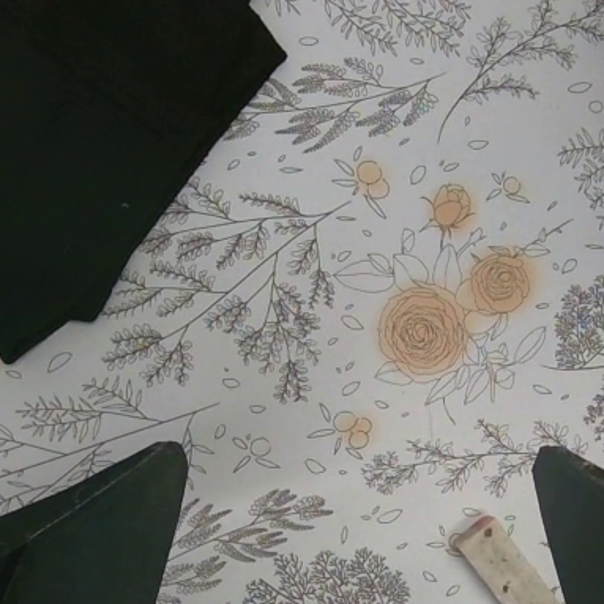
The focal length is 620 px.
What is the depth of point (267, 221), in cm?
26.0
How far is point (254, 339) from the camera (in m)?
0.259
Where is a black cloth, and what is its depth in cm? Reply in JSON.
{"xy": [41, 126], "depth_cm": 23.3}
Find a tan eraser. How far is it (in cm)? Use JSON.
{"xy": [488, 544], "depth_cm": 25.9}
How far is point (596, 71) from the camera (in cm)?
27.9
